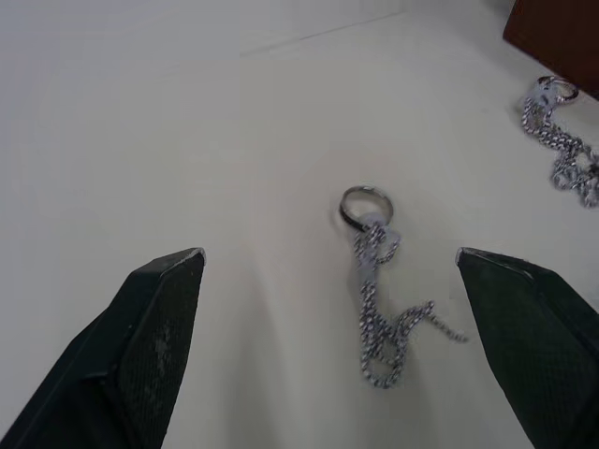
Input: The spot at (503,262) is how far from the camera? Answer in inches. Round it. Say it as you would aloud.
Output: Three inches
Input: Please compare the spot at (413,344) and the spot at (317,25) and say which is nearer to the camera.
Output: The spot at (413,344)
Input: What distance is there between the spot at (364,363) and the spot at (140,312)? Answer in inches. Round it. Say it as you would aloud.
Output: Three inches
Input: What's the camera-distance offset of the spot at (528,94) beyond the spot at (140,312)? Answer in inches. Round it. Say it as you would aloud.
Output: Five inches
Input: Give me the depth of the spot at (364,363). Answer in inches. Round it. Say it as you would aloud.
Output: Five inches
Input: What's the distance from my viewpoint to the spot at (245,407)? Answer in inches. Round it. Say it as you would aloud.
Output: Five inches
